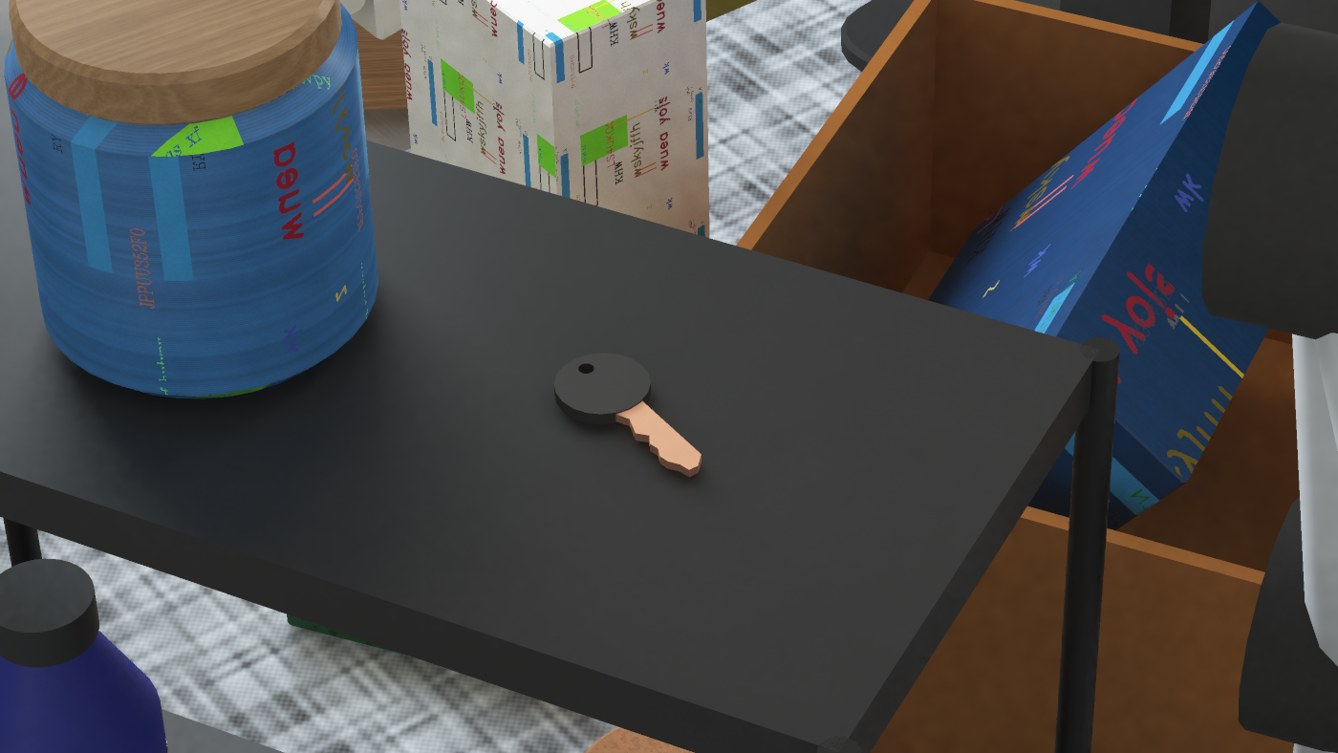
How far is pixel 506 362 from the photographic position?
95.1 centimetres

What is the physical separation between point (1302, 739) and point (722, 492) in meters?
0.189

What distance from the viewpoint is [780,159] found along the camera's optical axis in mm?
1478

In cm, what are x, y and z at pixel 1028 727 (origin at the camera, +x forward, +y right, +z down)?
(118.3, 11.3, 11.0)

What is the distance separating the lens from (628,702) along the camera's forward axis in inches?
34.07

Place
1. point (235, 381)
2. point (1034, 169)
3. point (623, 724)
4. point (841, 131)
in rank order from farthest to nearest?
point (1034, 169) > point (841, 131) > point (235, 381) > point (623, 724)

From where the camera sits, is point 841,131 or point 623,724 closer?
point 623,724

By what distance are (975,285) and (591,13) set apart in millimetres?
165

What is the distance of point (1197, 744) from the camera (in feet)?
3.794

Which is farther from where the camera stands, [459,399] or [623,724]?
[459,399]

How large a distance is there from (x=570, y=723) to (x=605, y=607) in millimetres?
362

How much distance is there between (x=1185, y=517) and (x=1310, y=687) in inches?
12.85

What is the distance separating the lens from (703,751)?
86.3cm

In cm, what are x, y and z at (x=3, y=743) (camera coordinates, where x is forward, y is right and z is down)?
(104.5, -18.4, 10.2)

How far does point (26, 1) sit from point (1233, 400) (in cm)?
58.2

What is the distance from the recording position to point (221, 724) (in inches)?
48.83

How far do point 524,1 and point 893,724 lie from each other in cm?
26.8

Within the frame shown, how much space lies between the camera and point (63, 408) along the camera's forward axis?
37.04 inches

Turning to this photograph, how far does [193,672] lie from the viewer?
4.133 feet

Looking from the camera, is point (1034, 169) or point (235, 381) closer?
point (235, 381)

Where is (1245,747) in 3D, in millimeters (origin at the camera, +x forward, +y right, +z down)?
(1148, 175, 113)

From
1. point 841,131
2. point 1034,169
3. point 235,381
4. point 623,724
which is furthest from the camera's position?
point 1034,169

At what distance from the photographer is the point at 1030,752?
119.0 centimetres
